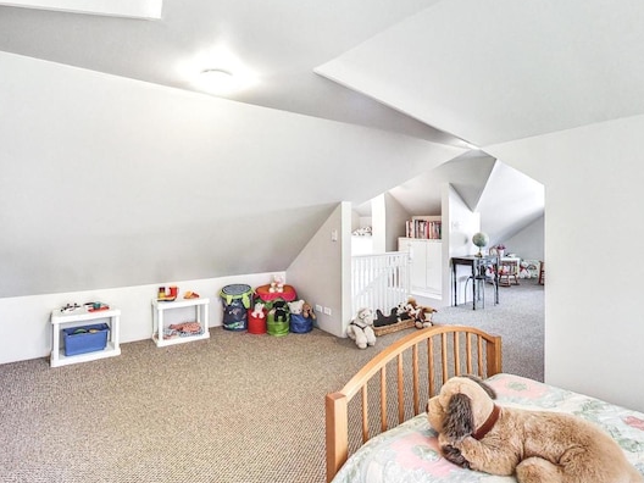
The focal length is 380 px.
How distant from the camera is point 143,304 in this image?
430 centimetres

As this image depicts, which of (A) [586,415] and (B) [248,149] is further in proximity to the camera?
(B) [248,149]

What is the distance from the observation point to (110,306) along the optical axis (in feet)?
13.4

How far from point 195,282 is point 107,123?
258 centimetres

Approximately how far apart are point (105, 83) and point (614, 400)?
3.45 meters

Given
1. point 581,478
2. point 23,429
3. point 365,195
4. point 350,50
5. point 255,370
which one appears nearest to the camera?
point 581,478

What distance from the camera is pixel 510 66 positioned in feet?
6.54

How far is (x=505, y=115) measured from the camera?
2388 mm

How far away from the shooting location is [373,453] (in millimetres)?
1371

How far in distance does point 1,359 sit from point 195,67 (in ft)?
11.5

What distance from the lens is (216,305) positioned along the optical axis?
15.9 feet

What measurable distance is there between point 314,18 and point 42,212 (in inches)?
99.9

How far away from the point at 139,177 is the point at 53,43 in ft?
3.87

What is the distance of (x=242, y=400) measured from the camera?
2.88 m

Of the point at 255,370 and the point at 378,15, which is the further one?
the point at 255,370

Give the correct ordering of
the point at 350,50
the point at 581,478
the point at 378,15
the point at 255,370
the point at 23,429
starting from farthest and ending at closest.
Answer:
the point at 255,370
the point at 23,429
the point at 350,50
the point at 378,15
the point at 581,478

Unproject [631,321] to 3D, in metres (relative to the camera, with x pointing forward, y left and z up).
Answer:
(2.09, -1.67, -0.44)

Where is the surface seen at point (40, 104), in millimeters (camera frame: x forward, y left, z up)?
(2159, 1635, 794)

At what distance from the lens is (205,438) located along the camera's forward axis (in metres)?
2.34

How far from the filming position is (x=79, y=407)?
272cm

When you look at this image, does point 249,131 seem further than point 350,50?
Yes

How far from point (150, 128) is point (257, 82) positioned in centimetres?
85

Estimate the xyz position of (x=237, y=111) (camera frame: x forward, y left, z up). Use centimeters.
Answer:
(276, 62, 94)
